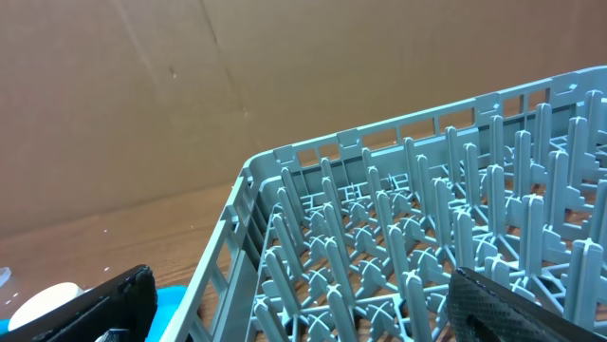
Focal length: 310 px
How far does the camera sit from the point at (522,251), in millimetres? 259
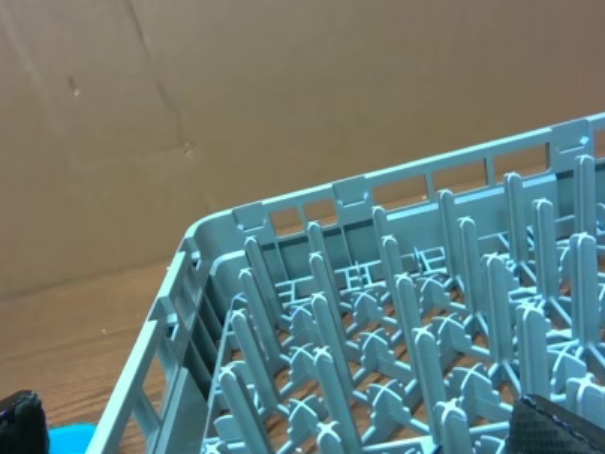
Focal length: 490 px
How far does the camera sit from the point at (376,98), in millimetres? 570
